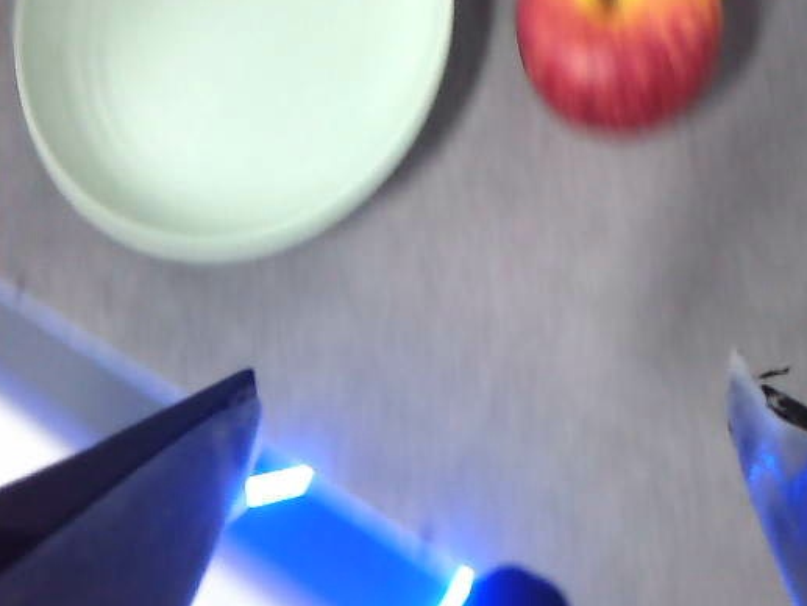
Am I to the right of the apple, meaning I should slide left? Reply YES or NO.
Answer: NO
Am I to the right of the green plate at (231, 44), meaning I should slide left? Reply YES or NO.
Answer: YES
How far is the apple beyond where the jaws currently end, along the gripper axis? Measure in centimeters.
Answer: 12.9
How far does the TCP still need to travel forward to reach the level of the green plate? Measure in centimeters.
Answer: 21.8
